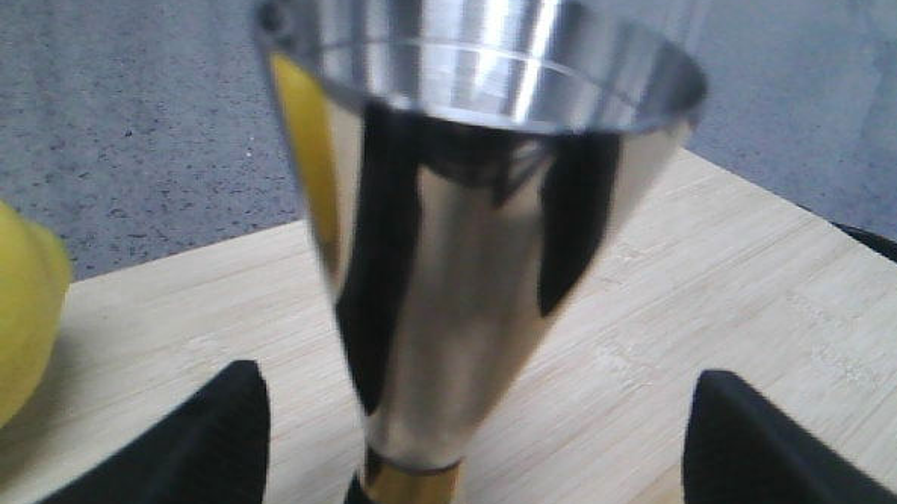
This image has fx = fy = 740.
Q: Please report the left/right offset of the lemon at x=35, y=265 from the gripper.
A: 8.4 centimetres to the left.
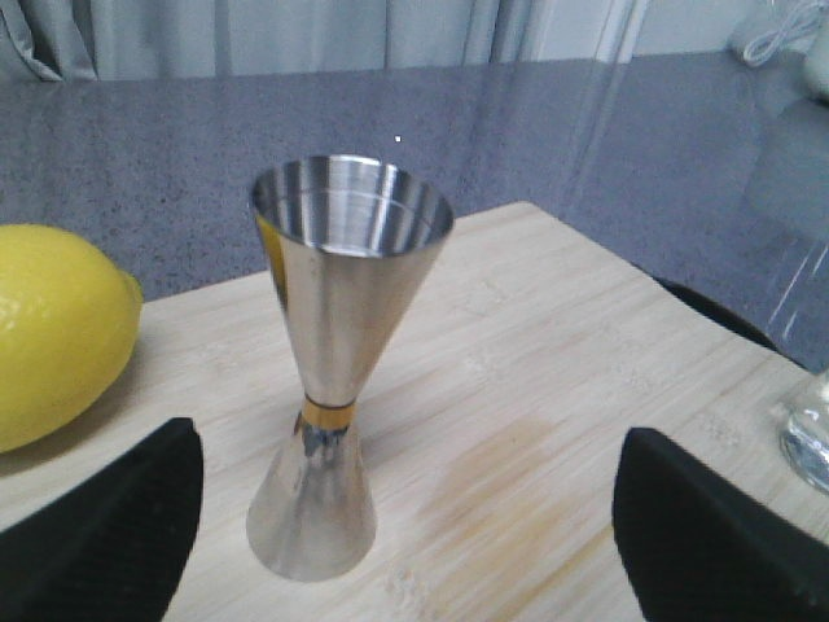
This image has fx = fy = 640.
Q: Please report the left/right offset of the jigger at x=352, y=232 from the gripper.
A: 1.5 centimetres to the left.
